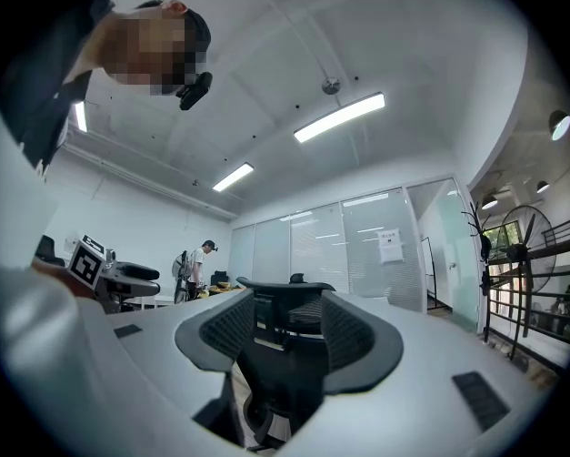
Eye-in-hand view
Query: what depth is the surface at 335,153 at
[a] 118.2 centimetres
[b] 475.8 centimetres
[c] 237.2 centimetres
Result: c
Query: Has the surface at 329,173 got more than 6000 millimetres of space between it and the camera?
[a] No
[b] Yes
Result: a
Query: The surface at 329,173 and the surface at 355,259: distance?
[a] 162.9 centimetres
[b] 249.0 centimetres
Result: a
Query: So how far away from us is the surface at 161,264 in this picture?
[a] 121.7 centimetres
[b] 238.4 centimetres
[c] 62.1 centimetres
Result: b
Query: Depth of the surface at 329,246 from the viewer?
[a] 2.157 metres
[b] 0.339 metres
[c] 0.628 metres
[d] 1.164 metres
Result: a
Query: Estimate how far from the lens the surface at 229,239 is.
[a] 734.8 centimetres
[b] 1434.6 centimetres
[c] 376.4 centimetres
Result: c
